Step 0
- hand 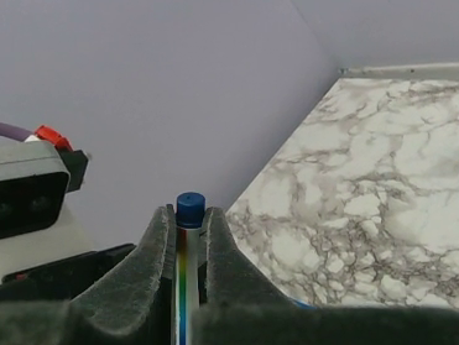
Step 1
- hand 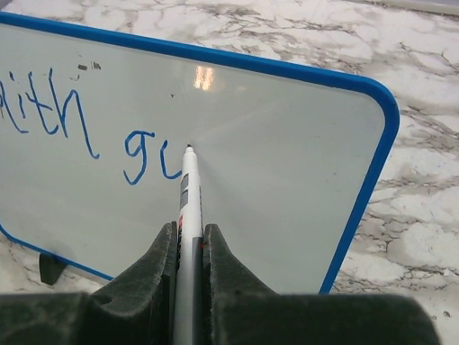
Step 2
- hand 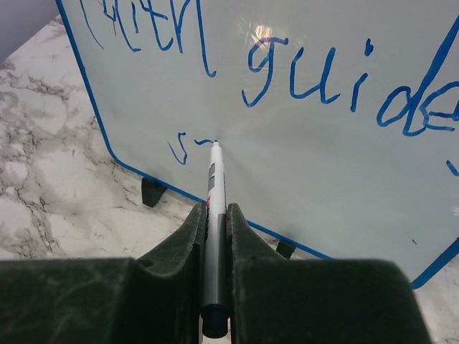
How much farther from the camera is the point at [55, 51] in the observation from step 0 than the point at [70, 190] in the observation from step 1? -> 0.484 m
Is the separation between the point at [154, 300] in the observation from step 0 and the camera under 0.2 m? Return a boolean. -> True
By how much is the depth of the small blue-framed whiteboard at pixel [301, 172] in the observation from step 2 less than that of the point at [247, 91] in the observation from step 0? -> 0.735 m
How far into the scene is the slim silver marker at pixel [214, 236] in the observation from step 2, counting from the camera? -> 0.117 m
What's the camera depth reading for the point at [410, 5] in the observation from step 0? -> 0.742 m
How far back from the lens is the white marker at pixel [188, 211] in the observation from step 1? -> 0.143 m
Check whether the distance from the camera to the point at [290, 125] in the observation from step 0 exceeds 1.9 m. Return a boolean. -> False
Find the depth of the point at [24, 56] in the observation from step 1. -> 0.207 m
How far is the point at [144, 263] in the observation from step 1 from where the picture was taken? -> 0.103 m
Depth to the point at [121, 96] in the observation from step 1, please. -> 0.201 m
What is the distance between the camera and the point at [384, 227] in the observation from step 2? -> 0.177 m
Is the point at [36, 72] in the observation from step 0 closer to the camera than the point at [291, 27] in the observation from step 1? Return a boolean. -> False
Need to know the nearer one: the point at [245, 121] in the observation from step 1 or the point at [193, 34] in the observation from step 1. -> The point at [245, 121] in the observation from step 1
